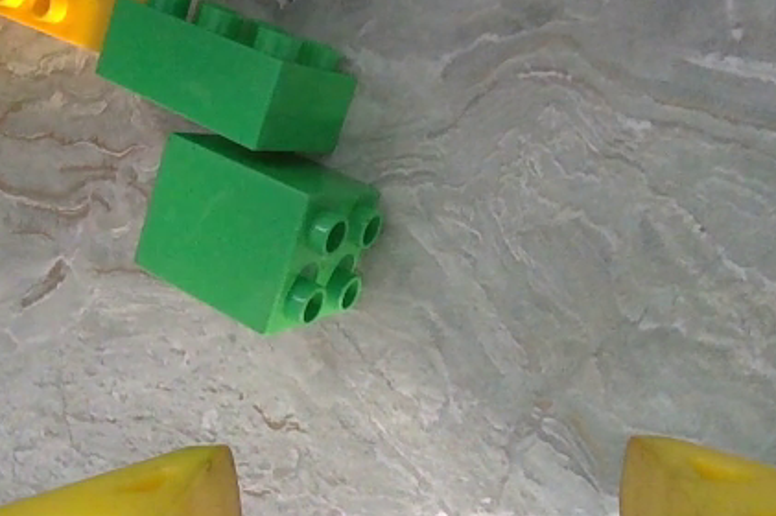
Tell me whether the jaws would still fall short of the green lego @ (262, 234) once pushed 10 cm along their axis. No
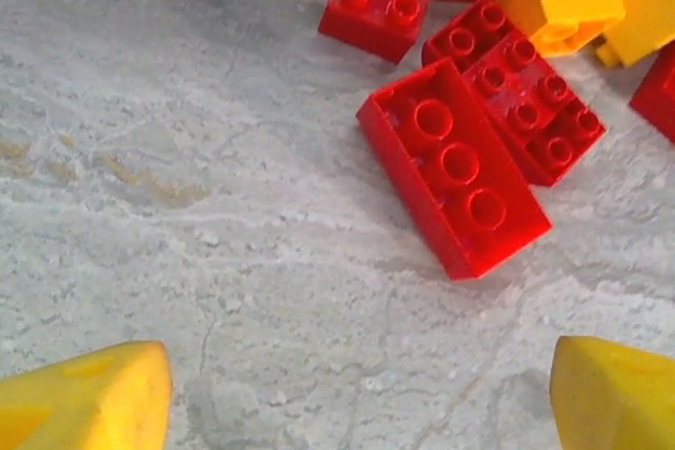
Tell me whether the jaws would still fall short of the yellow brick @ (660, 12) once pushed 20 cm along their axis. No
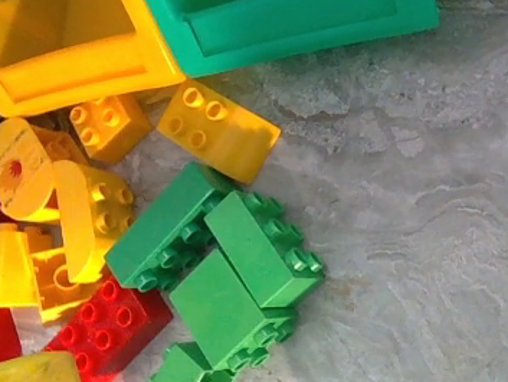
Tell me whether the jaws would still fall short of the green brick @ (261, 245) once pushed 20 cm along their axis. No
